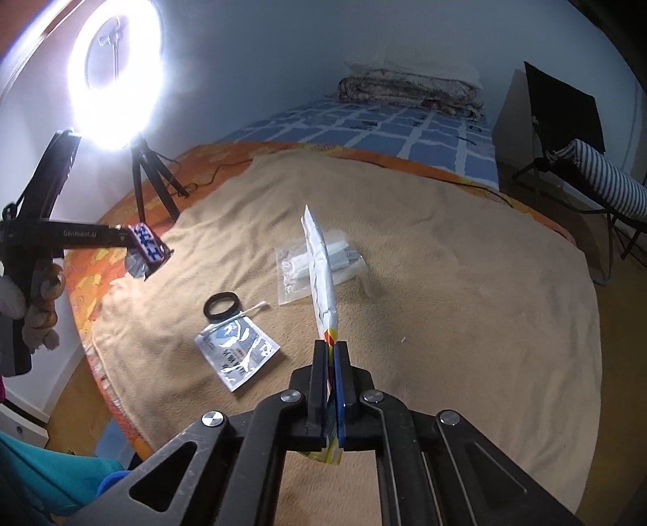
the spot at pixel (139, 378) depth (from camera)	20.1cm
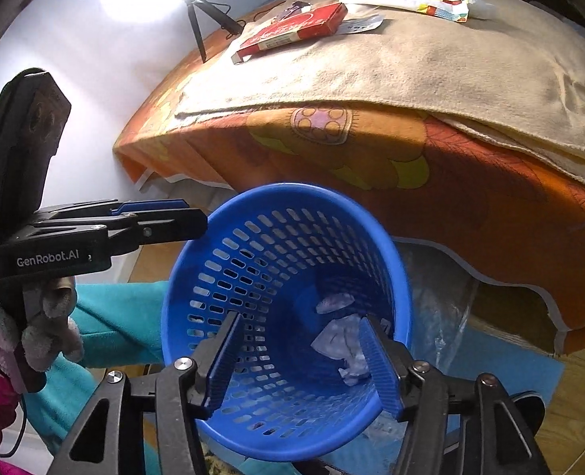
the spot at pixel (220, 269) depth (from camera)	30.0cm
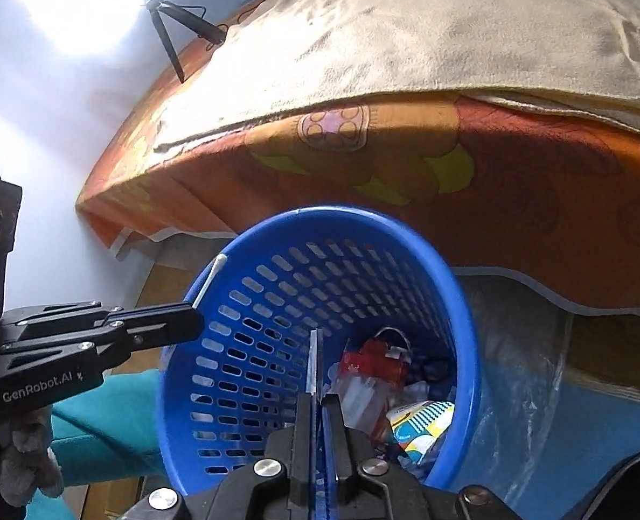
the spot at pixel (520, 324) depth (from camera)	34.3cm
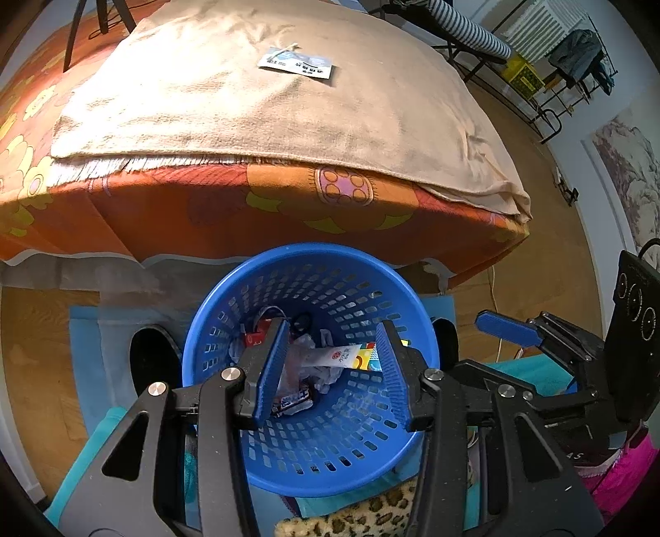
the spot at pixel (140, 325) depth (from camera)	35.0cm
